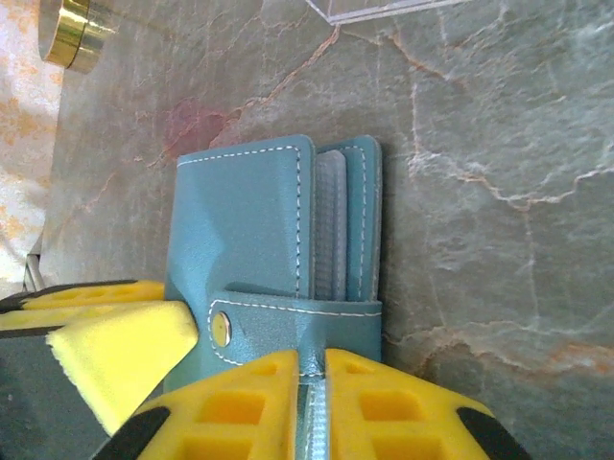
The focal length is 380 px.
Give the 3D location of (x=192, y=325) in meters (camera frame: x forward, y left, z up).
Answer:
(0.123, 0.039, -0.032)

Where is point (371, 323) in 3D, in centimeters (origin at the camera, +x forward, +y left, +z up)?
(9.0, -1.5, -2.3)

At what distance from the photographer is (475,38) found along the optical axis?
0.268ft

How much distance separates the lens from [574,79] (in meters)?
0.07

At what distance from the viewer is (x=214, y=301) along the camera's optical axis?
108mm

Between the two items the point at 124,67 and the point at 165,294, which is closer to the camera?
the point at 165,294

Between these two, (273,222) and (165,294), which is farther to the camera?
(165,294)

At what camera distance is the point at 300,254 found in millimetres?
93

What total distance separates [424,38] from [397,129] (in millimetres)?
22

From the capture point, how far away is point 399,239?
9.3cm

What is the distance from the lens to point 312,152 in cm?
9.3

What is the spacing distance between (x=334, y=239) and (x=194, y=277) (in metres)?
0.05

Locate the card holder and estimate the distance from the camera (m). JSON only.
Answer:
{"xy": [249, 230], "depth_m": 0.103}

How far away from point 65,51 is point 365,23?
1.298ft

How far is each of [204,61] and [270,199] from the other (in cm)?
11.0

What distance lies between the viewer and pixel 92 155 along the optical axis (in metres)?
0.31

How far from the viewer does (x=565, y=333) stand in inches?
2.63

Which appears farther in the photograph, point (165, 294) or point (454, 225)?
point (165, 294)
